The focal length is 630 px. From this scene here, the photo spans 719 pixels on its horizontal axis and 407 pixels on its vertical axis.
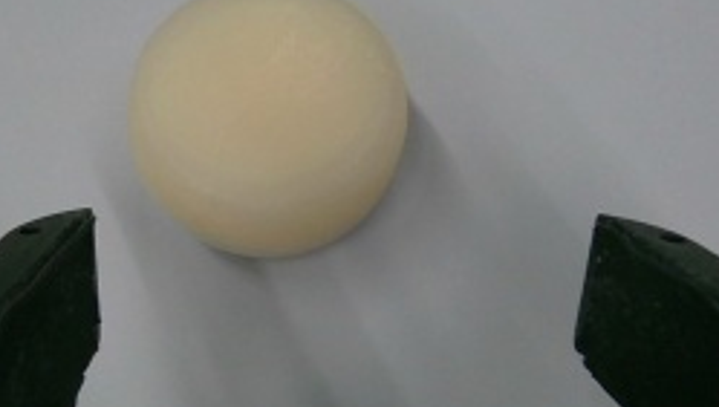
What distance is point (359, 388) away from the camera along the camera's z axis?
15.1 cm

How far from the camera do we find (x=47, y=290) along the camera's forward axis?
0.233 feet

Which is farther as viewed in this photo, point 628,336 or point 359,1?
point 359,1

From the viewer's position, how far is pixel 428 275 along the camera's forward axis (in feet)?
0.53

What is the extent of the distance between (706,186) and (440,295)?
0.08 m

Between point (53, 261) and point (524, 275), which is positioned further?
point (524, 275)

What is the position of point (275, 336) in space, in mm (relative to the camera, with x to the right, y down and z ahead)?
(-21, 33, 153)

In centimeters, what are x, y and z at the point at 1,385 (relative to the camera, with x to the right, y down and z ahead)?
(-3.8, 1.9, 6.2)

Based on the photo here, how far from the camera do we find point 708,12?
0.20 metres

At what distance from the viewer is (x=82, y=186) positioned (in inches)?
6.39

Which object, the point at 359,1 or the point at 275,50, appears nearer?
the point at 275,50

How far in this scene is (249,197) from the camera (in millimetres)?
131

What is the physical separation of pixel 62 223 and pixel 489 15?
14.8cm

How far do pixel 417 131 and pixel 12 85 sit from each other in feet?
0.39

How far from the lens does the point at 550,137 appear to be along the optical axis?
7.03 inches

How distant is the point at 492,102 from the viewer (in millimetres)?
181

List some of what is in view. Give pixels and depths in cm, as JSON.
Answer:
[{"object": "soap", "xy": [267, 116], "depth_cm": 13.0}]
